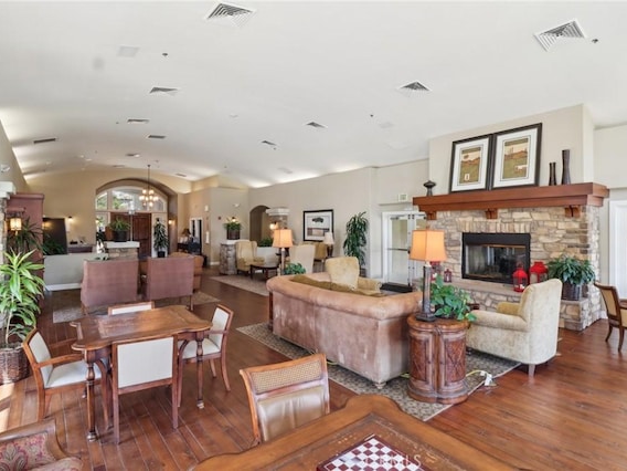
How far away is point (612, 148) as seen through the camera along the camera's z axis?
5.72 m

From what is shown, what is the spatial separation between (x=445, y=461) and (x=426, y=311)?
2203 mm

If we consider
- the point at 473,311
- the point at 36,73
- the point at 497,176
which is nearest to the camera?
the point at 473,311

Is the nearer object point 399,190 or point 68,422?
point 68,422

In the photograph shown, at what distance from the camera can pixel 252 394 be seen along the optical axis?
1.67m

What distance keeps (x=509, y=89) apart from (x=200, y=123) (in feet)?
19.9

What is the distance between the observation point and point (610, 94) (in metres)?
4.99

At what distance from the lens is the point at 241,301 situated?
309 inches

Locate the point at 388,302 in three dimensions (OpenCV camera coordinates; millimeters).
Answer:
(729, 649, 3479)

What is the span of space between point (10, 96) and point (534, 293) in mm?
7559

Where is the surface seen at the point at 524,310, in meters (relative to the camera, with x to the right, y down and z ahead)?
(2.22, 0.78, 3.70)

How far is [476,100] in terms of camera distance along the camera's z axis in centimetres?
566

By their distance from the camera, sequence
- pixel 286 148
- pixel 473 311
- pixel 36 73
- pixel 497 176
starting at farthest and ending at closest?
pixel 286 148 > pixel 497 176 > pixel 36 73 > pixel 473 311

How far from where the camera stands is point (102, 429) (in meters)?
2.90

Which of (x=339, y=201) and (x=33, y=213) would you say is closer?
(x=33, y=213)

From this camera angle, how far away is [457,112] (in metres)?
6.13

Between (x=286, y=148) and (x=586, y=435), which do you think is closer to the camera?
(x=586, y=435)

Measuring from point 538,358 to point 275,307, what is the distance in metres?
3.22

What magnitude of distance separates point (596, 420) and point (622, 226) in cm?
447

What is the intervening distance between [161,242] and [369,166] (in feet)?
37.8

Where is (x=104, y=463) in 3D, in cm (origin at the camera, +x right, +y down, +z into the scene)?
(-140, 153, 248)

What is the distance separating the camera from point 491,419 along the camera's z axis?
290 centimetres

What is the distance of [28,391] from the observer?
3.64 meters
